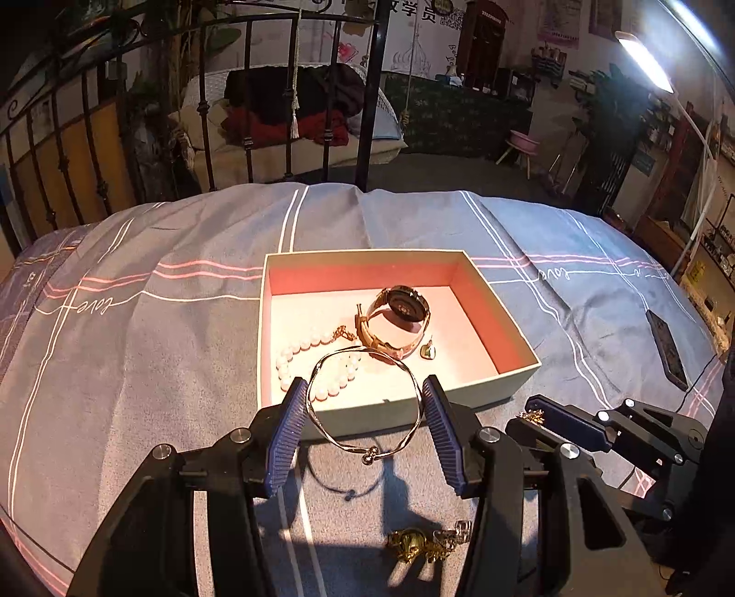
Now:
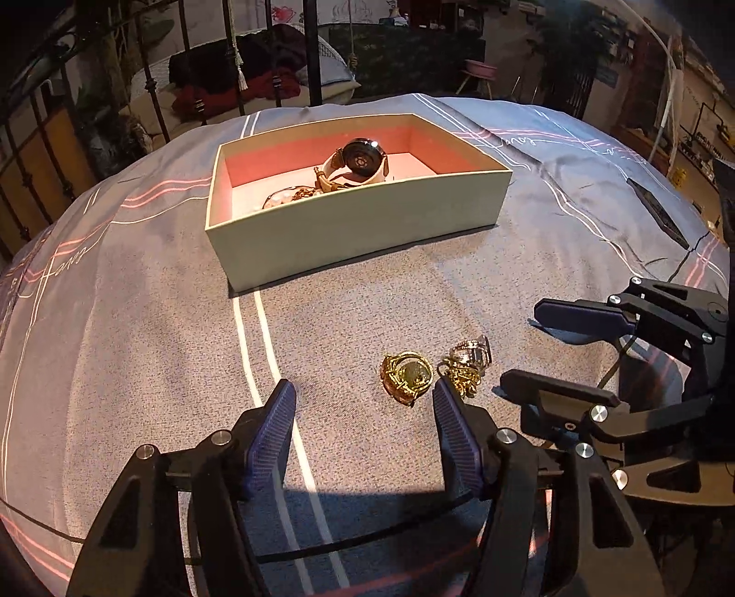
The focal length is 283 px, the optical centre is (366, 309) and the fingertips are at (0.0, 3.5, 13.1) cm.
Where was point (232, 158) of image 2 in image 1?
[276, 268]
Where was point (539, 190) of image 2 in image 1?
[560, 349]
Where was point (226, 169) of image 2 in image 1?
[269, 279]
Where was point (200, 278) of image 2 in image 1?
[237, 413]
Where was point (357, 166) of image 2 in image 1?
[399, 311]
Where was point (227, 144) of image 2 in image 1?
[273, 255]
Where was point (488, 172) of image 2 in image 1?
[518, 371]
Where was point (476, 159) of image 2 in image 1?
[511, 334]
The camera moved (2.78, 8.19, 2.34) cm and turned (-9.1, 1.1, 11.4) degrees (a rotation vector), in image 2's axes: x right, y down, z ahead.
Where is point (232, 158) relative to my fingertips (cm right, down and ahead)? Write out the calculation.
Same point in image 1: (276, 268)
Lens distortion: too large to triangulate
Depth by eye ≈ 21.1 cm
Right of the camera ≈ -12.3 cm
Down from the camera ≈ -13.8 cm
From the fingertips = (right, down, depth) - fingertips = (-12.3, -13.8, 21.1) - (0.0, 3.5, 13.1) = (-12.3, -17.3, 8.0) cm
Between the fingers? no
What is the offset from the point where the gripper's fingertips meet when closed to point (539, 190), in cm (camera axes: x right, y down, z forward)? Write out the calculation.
Same point in image 1: (560, 349)
Lens distortion: too large to triangulate
Depth by eye ≈ 23.0 cm
Right of the camera ≈ 17.5 cm
Down from the camera ≈ -12.1 cm
From the fingertips = (right, down, depth) - fingertips = (17.5, -12.1, 23.0) - (0.0, 3.5, 13.1) = (17.5, -15.6, 9.9) cm
Between the fingers? no
